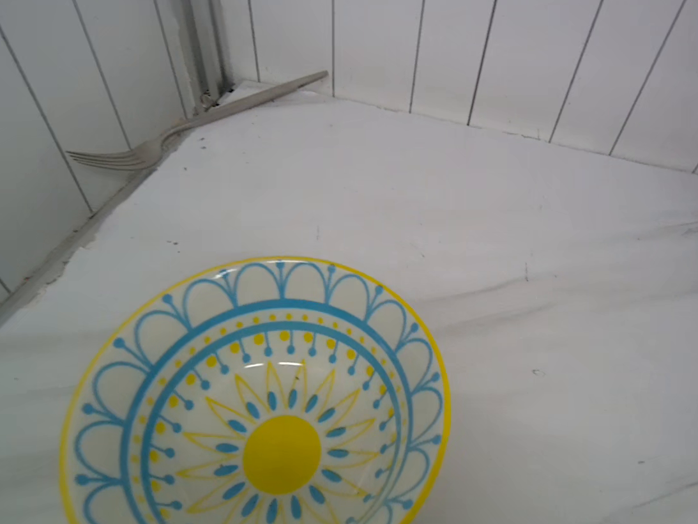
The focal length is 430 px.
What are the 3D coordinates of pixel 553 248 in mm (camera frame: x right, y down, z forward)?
(134, -8, 272)

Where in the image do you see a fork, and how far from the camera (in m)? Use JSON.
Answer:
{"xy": [146, 155], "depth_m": 0.342}

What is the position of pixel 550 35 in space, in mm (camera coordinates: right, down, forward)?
(165, -170, 356)

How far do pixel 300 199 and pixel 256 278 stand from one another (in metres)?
0.12

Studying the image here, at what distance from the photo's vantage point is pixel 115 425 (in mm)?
149

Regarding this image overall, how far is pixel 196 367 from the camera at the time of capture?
0.18m

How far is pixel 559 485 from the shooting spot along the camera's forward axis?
0.17m

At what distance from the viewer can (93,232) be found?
0.896 feet

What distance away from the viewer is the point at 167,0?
39.9 cm

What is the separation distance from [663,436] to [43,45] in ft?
1.35

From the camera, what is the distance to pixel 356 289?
0.588ft

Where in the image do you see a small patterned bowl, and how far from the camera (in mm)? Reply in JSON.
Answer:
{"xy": [257, 436], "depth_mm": 178}

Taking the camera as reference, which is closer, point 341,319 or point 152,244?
point 341,319

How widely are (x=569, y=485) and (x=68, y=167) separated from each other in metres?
0.36

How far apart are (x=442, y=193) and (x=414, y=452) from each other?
0.20m

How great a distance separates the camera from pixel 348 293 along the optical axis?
0.18 meters

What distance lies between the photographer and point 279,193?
11.83 inches

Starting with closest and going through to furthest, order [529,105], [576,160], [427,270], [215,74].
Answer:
[427,270]
[576,160]
[529,105]
[215,74]

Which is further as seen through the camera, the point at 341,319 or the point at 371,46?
the point at 371,46
